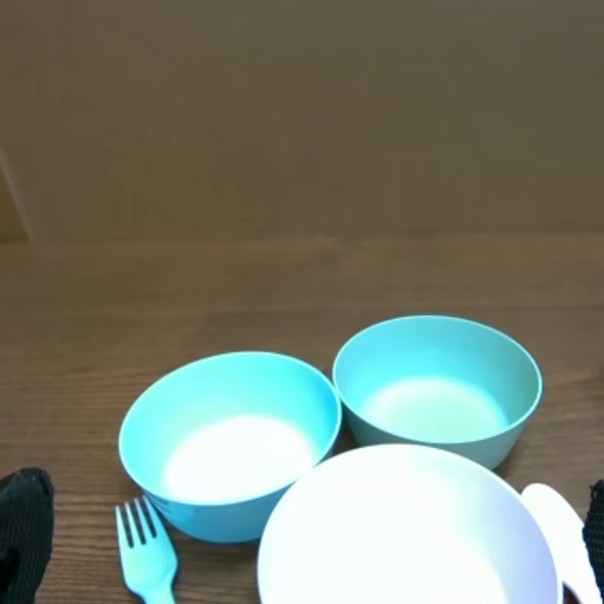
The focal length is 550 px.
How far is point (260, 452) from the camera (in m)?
0.332
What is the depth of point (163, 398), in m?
0.325
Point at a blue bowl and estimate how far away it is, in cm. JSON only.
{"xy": [230, 426], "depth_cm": 34.8}
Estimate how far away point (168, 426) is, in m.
0.325
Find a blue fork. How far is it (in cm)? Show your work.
Position in the image: (148, 556)
Edge pixels: (122, 555), (172, 548)
Apparent size = sqrt((172 - 122)**2 + (555 - 548)**2) = 50 px
True size ~ 2.5 cm
Depth = focal length * true size / apparent size = 550 * 2.5 / 50 = 27.5 cm
